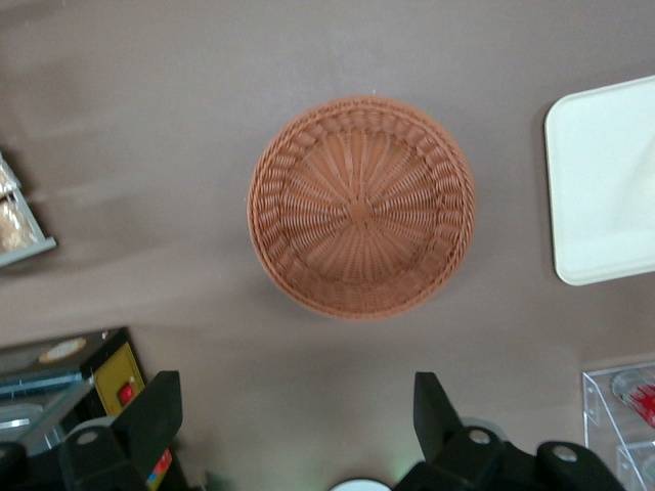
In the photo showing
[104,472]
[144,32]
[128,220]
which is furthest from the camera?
[128,220]

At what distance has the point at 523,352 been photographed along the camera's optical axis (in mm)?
619

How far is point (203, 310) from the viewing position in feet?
2.02

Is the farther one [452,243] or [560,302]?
[560,302]

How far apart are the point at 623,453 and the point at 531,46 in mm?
657

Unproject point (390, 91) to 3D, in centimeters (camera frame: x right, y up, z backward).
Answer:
(7.9, 21.0, -52.0)

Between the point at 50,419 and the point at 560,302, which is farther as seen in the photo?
the point at 560,302

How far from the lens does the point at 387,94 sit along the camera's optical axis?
522 millimetres

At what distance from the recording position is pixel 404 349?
0.62 meters

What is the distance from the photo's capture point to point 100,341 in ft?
1.91

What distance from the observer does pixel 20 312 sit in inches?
24.63

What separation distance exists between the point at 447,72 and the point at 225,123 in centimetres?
30.1

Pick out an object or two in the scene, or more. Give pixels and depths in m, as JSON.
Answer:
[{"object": "tray", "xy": [605, 195], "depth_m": 0.549}, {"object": "basket", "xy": [361, 207], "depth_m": 0.551}]

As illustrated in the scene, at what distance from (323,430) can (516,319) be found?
1.186 ft

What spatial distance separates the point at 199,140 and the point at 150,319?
0.29 meters

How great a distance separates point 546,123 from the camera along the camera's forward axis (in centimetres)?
52.1

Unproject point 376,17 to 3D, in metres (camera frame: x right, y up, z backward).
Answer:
(0.058, 0.294, -0.497)

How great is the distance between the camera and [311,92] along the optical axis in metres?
0.52
